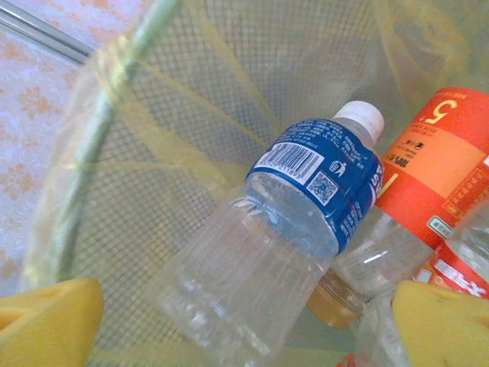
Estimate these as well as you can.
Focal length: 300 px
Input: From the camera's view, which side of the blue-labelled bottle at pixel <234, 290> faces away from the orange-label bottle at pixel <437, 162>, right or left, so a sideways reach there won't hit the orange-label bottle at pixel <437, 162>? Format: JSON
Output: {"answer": "left"}
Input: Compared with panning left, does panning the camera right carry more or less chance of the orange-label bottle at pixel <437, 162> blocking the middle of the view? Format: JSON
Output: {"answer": "more"}
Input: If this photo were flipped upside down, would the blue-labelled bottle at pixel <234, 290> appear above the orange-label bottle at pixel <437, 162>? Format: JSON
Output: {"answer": "yes"}
